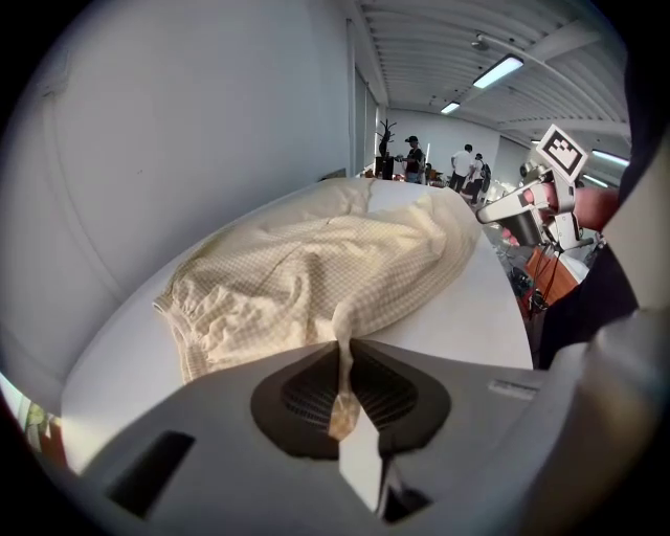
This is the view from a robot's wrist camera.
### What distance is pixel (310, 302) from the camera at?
15.8cm

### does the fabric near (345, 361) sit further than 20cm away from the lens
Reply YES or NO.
NO

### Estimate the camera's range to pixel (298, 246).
23.1cm

